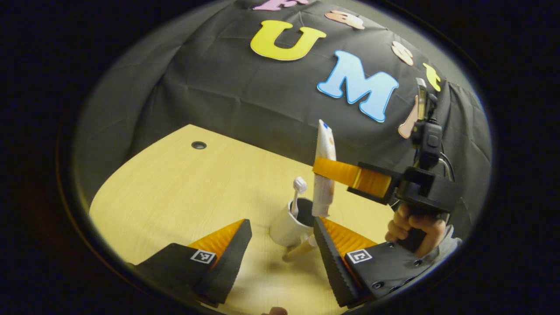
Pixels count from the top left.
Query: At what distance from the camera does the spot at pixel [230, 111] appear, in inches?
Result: The camera is 22.0 in from the spot at pixel [230, 111].
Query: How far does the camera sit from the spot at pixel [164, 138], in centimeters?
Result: The depth is 41.3 cm.
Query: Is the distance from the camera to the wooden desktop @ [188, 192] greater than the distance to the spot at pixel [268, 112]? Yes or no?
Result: No
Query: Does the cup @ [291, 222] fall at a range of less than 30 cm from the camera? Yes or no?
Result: Yes
